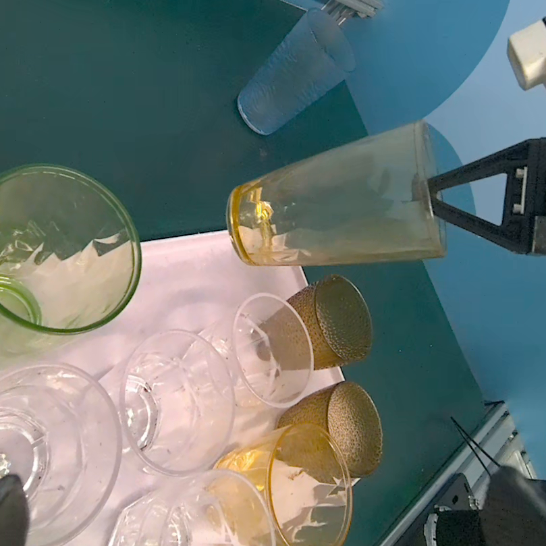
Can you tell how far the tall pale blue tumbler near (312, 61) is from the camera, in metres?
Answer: I'd say 0.501 m.
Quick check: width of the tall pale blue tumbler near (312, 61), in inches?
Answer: I'd estimate 2.9 in.
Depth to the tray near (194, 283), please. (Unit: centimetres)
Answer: That's 42.9 cm.
